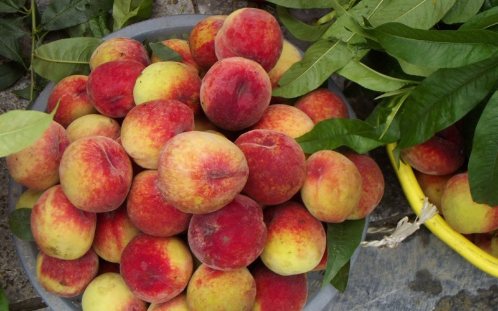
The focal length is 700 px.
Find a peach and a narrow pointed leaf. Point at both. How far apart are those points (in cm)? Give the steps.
Peach: pixel (201, 171), depth ≈ 57.6 cm
Narrow pointed leaf: pixel (313, 68), depth ≈ 69.5 cm
Offset in the image plane ≈ 14.3 cm
Depth offset = 69.5 - 57.6 = 11.9 cm
Total distance = √(offset in the image plane² + depth offset²) = √(14.3² + 11.9²) = 18.6 cm
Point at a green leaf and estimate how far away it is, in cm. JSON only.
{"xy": [340, 136], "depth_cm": 65.8}
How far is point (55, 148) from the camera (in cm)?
63.3
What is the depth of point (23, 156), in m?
0.63
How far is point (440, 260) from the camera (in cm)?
89.4
